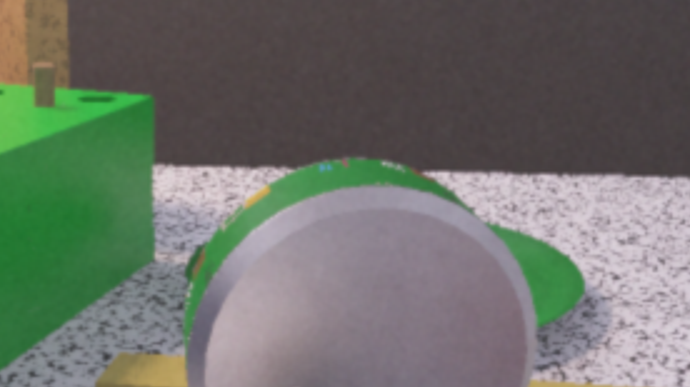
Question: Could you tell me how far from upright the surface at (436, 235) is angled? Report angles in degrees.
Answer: 0

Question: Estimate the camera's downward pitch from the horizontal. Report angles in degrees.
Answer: 16

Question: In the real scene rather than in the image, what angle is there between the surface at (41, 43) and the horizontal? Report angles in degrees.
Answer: 90

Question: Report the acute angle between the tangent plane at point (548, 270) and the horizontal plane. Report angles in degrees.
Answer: 21

